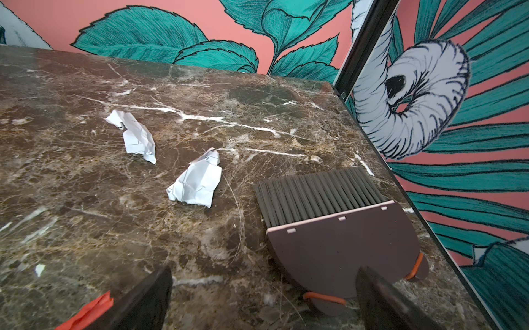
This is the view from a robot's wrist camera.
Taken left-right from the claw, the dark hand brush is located 0.068 meters to the right.
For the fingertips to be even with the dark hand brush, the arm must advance 0.056 meters.
